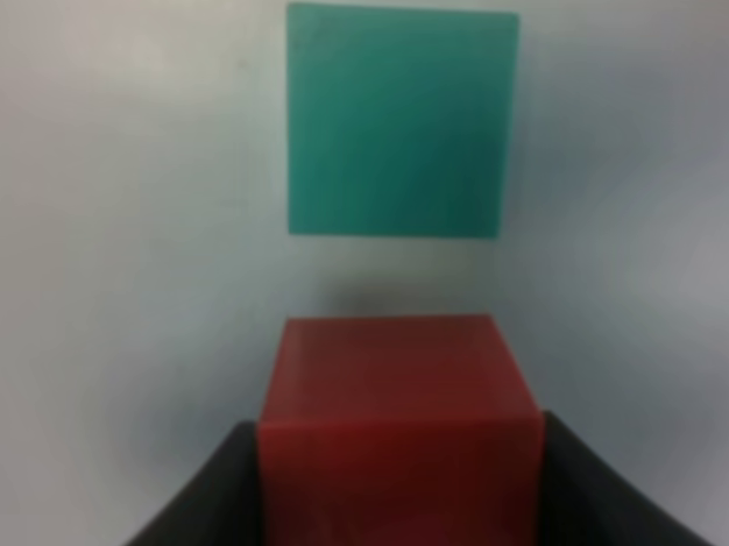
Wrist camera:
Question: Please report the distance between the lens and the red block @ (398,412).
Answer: 107 millimeters.

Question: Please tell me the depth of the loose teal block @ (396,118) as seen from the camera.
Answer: 162 millimeters.

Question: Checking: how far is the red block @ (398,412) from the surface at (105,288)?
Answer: 90 millimeters.

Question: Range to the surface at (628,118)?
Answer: 169 millimeters.

